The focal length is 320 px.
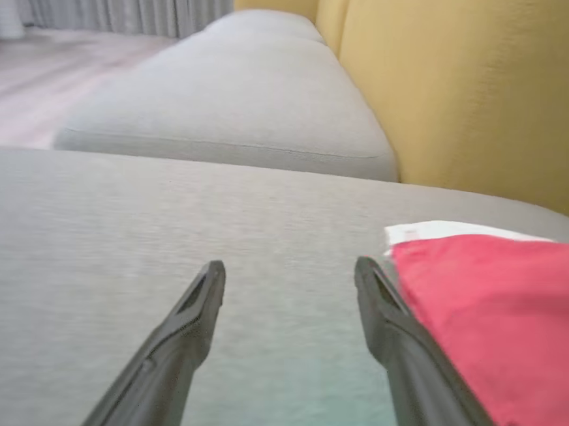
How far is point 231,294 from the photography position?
0.654 ft

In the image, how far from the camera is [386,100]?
680mm

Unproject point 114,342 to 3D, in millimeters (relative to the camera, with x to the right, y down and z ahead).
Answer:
(-90, 68, 163)

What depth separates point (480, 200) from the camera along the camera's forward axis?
14.59 inches

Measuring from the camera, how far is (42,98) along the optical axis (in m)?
1.554

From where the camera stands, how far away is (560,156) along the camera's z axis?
42.5 centimetres

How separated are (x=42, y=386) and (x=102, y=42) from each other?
3359 millimetres

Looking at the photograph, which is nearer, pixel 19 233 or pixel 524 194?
pixel 19 233

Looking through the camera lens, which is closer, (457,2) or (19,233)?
(19,233)

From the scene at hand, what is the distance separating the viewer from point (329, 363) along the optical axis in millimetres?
169

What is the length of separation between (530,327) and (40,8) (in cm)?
428.9

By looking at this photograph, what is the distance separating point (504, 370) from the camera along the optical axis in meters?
0.136

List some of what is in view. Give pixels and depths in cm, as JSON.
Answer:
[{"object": "garment", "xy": [532, 335], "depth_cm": 14.7}]

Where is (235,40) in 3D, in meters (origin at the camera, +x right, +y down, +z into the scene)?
(-0.159, -0.554, 1.090)

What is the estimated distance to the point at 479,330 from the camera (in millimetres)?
152

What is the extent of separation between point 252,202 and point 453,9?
0.419m

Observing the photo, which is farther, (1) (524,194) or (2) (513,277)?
(1) (524,194)

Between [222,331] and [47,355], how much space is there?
87mm
